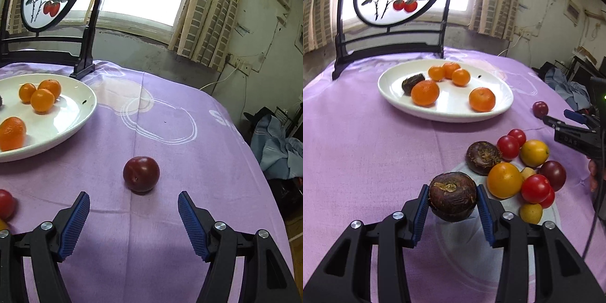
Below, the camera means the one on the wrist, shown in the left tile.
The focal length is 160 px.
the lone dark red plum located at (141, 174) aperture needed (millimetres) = 38
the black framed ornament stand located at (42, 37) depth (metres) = 0.306
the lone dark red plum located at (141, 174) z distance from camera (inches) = 6.2
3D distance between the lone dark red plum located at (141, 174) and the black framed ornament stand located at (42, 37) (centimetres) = 45.5
